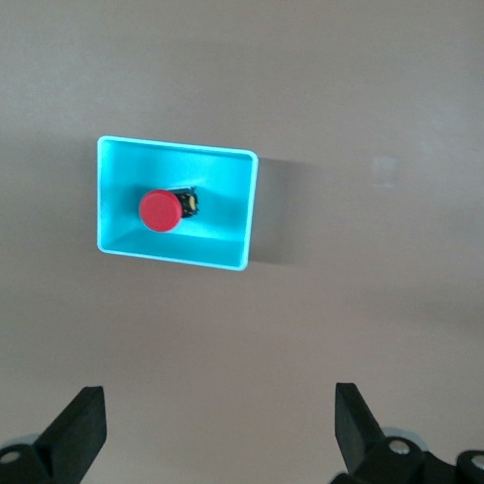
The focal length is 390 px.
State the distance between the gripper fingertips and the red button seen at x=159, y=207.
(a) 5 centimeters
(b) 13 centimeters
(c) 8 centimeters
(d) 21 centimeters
d
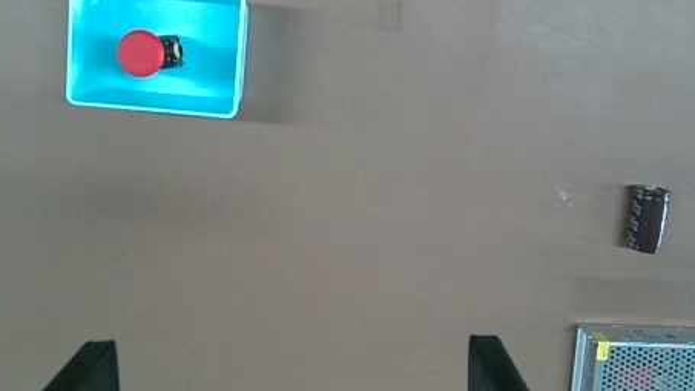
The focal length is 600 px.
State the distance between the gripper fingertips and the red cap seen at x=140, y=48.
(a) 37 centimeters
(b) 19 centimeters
a
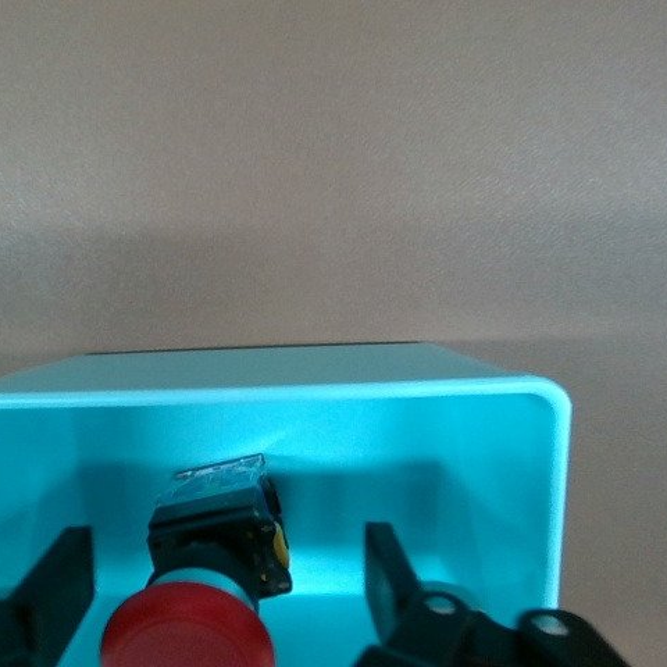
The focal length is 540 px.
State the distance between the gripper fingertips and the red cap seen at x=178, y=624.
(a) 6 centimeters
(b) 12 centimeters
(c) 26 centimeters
a
